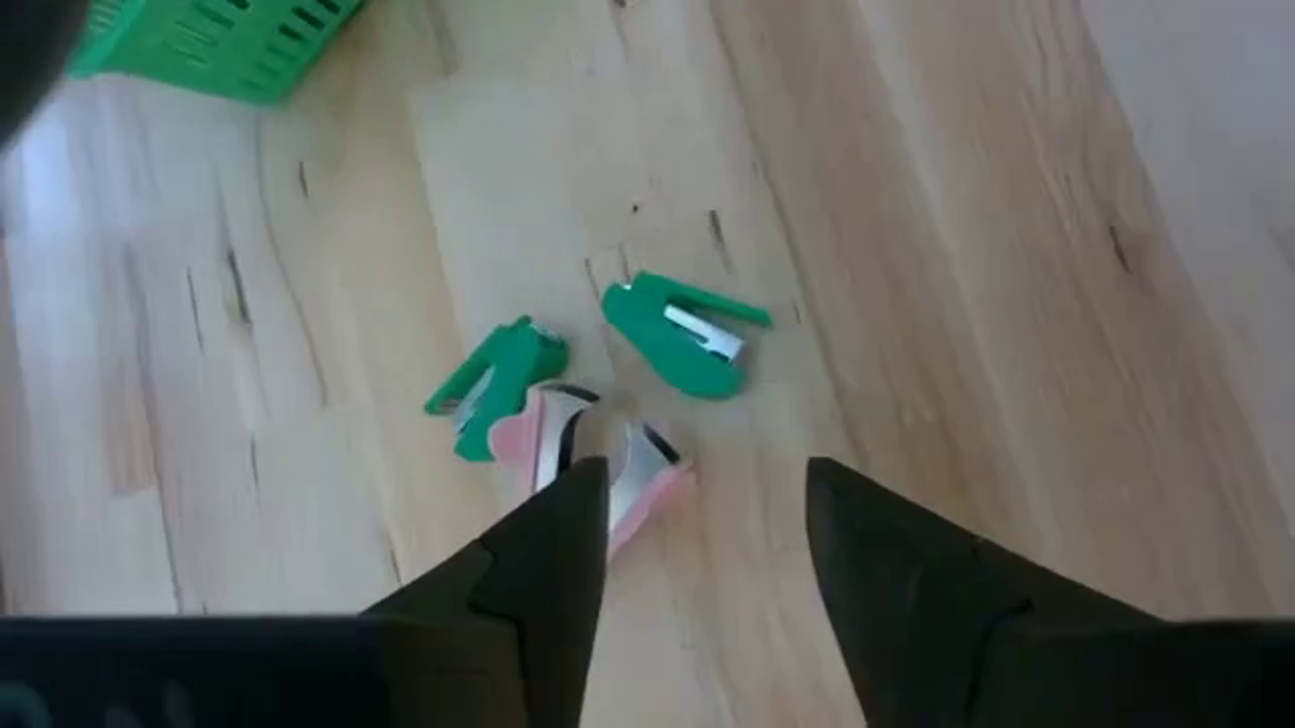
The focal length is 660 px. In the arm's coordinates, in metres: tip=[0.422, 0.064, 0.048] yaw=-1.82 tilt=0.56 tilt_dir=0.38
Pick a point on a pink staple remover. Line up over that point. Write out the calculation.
Pink staple remover: pixel (533, 435)
Spot straight below the gripper: (773, 466)
Offset right in the image ≈ -0.054 m
Offset up in the image ≈ 0.008 m
Image right, in the arm's axes = (cos(yaw), sin(yaw)) = (cos(-1.82), sin(-1.82)) = (-0.247, -0.969)
Image up, in the arm's axes = (-sin(yaw), cos(yaw)) = (0.969, -0.247)
Move = offset right × image right + offset up × image up = -0.054 × (-0.247, -0.969) + 0.008 × (0.969, -0.247) = (0.021, 0.050) m
Goal = tip + move = (0.422, 0.064) + (0.021, 0.050) = (0.443, 0.114) m
Length of the move = √(0.021² + 0.050²) = 0.054 m
Already lined up (within 0.02 m)? 0.054 ≥ 0.02, so no
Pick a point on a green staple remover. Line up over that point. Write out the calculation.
Green staple remover: pixel (519, 356)
Spot straight below the gripper: (773, 466)
Offset right in the image ≈ -0.061 m
Offset up in the image ≈ 0.028 m
Image right, in the arm's axes = (cos(yaw), sin(yaw)) = (cos(-1.82), sin(-1.82)) = (-0.247, -0.969)
Image up, in the arm's axes = (-sin(yaw), cos(yaw)) = (0.969, -0.247)
Move = offset right × image right + offset up × image up = -0.061 × (-0.247, -0.969) + 0.028 × (0.969, -0.247) = (0.042, 0.052) m
Goal = tip + move = (0.422, 0.064) + (0.042, 0.052) = (0.464, 0.116) m
Length of the move = √(0.042² + 0.052²) = 0.067 m
Already lined up (within 0.02 m)? 0.067 ≥ 0.02, so no
